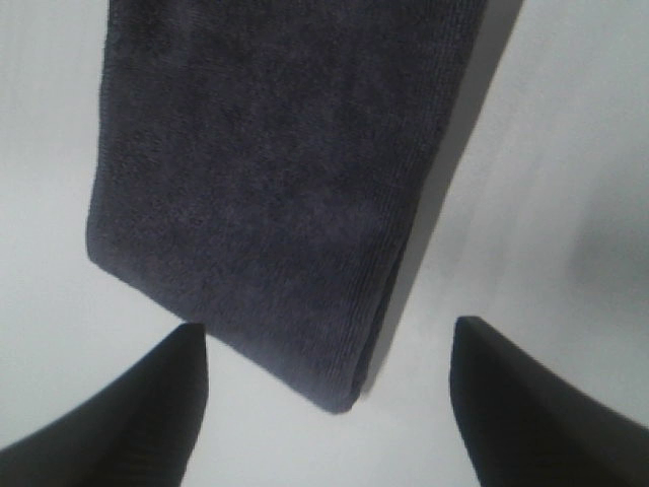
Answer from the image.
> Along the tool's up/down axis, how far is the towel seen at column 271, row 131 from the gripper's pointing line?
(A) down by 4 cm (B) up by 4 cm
(B) up by 4 cm
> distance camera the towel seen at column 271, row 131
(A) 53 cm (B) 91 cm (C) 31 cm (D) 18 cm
(D) 18 cm
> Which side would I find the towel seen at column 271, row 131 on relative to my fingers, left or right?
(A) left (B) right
(A) left
